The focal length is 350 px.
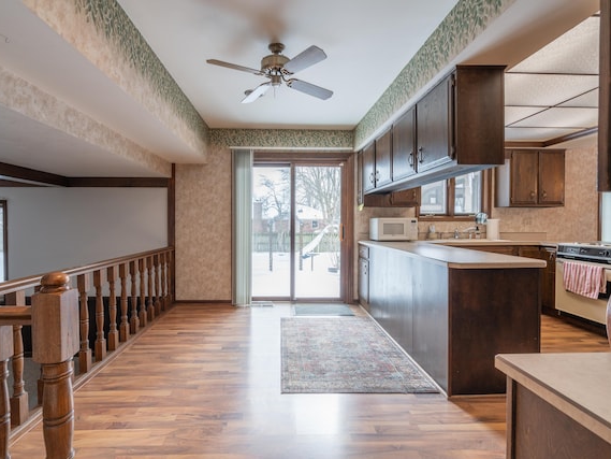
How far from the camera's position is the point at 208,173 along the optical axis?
511 cm

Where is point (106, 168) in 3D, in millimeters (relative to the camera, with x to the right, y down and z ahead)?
(-2449, -754, 4307)

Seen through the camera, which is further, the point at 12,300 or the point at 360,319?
the point at 360,319

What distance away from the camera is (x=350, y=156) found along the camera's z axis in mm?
5224

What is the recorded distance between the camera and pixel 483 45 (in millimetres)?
2089

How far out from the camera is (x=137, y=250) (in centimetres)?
514

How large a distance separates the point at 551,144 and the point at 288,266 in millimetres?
4093

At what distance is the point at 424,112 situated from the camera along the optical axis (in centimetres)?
285

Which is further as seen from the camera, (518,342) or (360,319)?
(360,319)

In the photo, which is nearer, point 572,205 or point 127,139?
point 127,139

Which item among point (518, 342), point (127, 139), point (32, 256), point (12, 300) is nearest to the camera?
point (12, 300)

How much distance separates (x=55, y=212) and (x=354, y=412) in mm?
5126

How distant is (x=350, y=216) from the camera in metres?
5.19

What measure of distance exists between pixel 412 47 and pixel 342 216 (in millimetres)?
2802

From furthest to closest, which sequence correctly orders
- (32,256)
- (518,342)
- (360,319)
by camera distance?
(32,256)
(360,319)
(518,342)

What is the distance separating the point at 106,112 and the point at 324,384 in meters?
2.61

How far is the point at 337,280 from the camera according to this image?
17.4 feet

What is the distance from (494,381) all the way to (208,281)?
12.5 feet

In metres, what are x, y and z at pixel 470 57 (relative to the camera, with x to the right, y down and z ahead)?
(1.03, -1.07, 2.24)

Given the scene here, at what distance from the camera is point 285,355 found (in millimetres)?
3108

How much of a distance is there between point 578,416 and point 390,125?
3341 millimetres

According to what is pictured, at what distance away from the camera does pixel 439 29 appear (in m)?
2.41

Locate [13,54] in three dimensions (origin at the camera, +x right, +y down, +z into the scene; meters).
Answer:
(-1.43, -0.86, 1.70)
